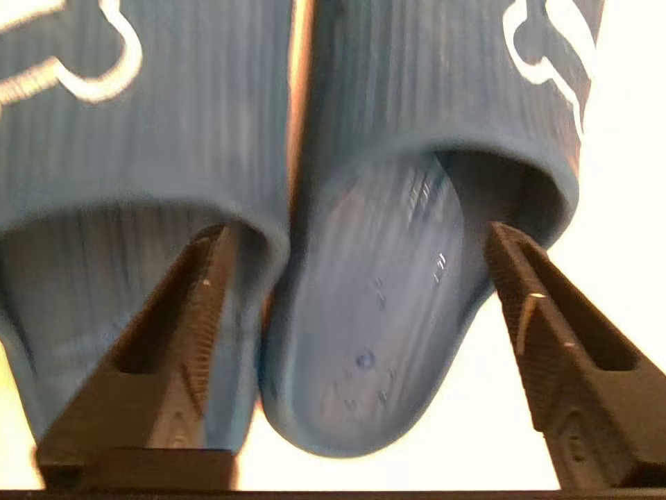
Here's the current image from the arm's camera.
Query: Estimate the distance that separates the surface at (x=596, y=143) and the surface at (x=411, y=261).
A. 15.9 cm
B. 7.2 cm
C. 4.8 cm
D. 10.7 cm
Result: D
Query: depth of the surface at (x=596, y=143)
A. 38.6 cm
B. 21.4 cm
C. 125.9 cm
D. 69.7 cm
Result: B
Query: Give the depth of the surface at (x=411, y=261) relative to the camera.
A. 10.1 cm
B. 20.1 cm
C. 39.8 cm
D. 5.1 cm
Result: B
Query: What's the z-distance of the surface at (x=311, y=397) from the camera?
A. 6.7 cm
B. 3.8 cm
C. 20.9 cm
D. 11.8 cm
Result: C
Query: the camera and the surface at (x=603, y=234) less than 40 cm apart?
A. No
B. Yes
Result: B
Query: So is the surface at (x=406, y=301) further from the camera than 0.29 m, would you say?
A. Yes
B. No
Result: B
